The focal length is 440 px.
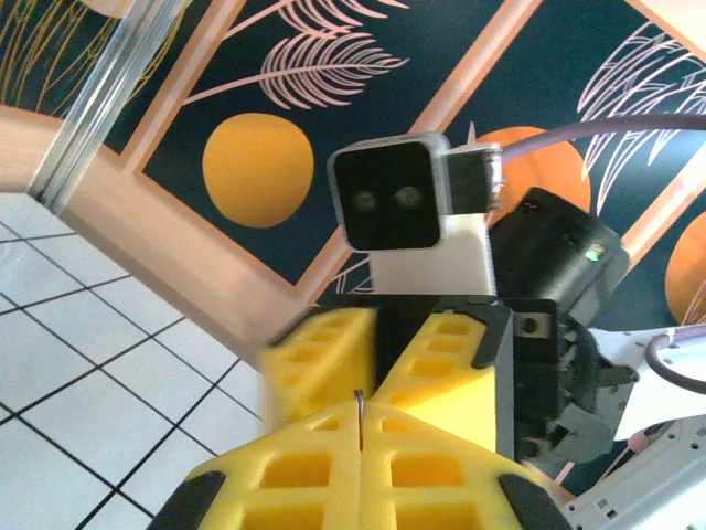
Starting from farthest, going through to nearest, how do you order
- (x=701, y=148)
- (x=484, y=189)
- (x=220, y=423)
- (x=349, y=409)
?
(x=701, y=148) > (x=220, y=423) > (x=484, y=189) > (x=349, y=409)

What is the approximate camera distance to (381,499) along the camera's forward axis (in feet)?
0.191

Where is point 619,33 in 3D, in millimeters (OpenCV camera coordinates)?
(373, -325, 601)

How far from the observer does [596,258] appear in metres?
0.217

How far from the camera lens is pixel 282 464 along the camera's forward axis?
7.2 centimetres

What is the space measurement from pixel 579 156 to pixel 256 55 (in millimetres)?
502

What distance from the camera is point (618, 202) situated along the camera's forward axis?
25.14 inches

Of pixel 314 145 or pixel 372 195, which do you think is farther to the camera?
pixel 314 145

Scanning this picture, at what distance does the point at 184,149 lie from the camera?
686 mm

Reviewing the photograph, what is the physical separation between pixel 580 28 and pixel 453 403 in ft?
2.259

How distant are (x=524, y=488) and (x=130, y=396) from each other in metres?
0.464

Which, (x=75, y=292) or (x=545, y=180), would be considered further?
(x=545, y=180)

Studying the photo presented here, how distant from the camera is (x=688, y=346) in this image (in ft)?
0.996

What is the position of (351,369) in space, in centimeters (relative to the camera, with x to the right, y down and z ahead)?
(0.0, 3.1, 13.5)

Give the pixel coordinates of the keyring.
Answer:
[360, 402]

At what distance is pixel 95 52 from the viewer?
623 millimetres

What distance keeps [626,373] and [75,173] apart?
780mm

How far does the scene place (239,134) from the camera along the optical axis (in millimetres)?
674
